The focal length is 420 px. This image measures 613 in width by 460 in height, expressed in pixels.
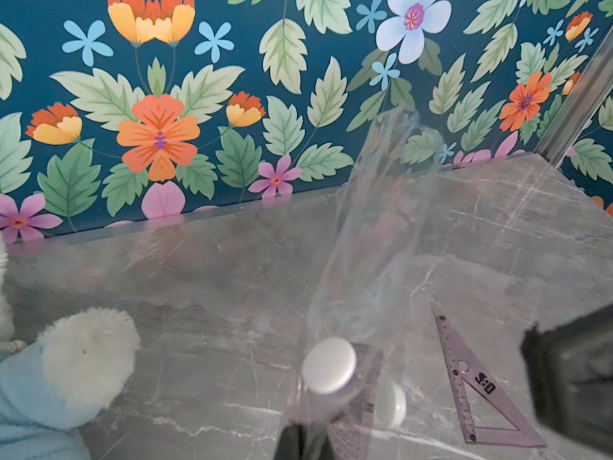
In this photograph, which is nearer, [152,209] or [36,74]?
[36,74]

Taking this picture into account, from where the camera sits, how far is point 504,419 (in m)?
0.348

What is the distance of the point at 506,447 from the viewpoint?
1.095ft

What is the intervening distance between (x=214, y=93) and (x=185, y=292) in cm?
16.6

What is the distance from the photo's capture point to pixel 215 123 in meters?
0.394

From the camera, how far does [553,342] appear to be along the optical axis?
75 mm

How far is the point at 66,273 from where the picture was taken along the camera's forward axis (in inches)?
14.14

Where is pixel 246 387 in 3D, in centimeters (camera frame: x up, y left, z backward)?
(-11.0, 4.5, -32.4)

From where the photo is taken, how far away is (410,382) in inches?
13.93

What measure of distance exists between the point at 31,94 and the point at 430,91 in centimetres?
39.7

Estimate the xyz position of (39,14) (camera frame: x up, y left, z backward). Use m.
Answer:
(0.138, 0.181, -0.281)

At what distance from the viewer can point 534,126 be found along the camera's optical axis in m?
0.635

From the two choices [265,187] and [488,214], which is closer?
[265,187]

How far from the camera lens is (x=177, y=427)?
297mm

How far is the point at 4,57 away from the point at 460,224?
45.4 centimetres

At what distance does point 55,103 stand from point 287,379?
26.8 cm

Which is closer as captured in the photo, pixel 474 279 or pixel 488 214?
pixel 474 279
